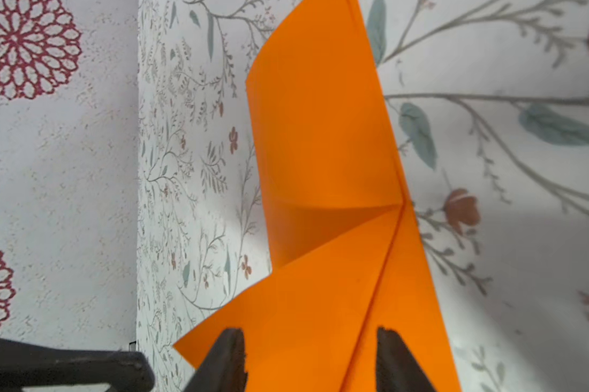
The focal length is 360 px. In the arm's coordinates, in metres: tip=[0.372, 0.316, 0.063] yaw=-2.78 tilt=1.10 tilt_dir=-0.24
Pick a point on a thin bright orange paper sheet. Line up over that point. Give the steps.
Thin bright orange paper sheet: pixel (350, 282)
Spot straight below the gripper: (417, 314)
Error right in the image ~ -0.026 m
Error up in the image ~ 0.005 m
Image right, in the arm's axes = (cos(yaw), sin(yaw)) = (cos(-2.78), sin(-2.78)) = (-0.935, -0.354)
Image up, in the arm's axes = (-sin(yaw), cos(yaw)) = (0.354, -0.935)
Move = error right * image right + error up * image up = -0.026 * (-0.935, -0.354) + 0.005 * (0.354, -0.935) = (0.026, 0.005) m
Target = tip + move = (0.372, 0.316) + (0.026, 0.005) = (0.398, 0.321) m
Length of the move = sqrt(0.026**2 + 0.005**2) = 0.026 m
Lined up before moving (within 0.02 m)? 0.026 >= 0.02, so no
